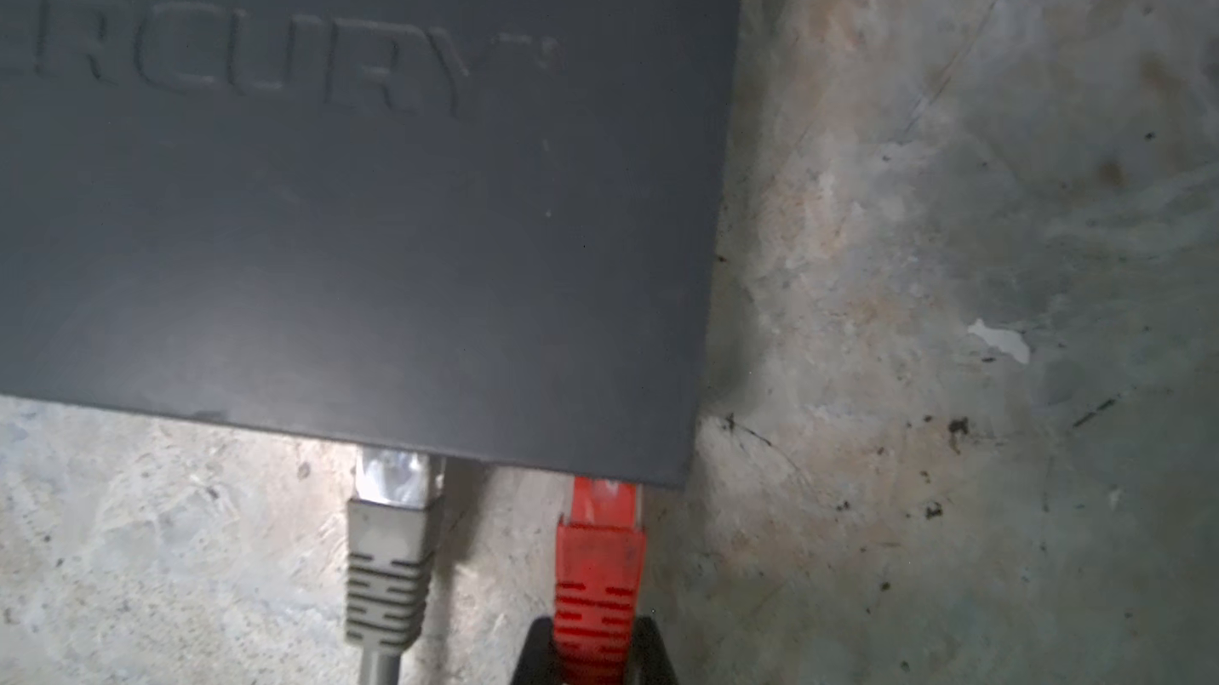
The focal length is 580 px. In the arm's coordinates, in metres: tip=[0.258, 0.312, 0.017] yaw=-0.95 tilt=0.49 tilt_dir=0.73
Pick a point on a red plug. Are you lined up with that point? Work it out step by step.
Red plug: pixel (587, 627)
Going straight down, the gripper lands at: (587, 613)
Offset right in the picture ≈ 0.002 m
Offset up in the picture ≈ 0.007 m (measured in the arm's xy plane; from this camera angle, the point appears below the landing spot)
Picture right, in the arm's axes = (cos(yaw), sin(yaw)) = (cos(-0.95), sin(-0.95)) = (0.582, -0.813)
Picture up, in the arm's axes = (-sin(yaw), cos(yaw)) = (0.813, 0.582)
Move = offset right × picture right + offset up × picture up = 0.002 × (0.582, -0.813) + 0.007 × (0.813, 0.582) = (0.007, 0.002) m
Goal = tip + move = (0.258, 0.312) + (0.007, 0.002) = (0.265, 0.314) m
Length of the move = √(0.007² + 0.002²) = 0.007 m
Lined up (within 0.02 m)? 0.007 < 0.02, so yes
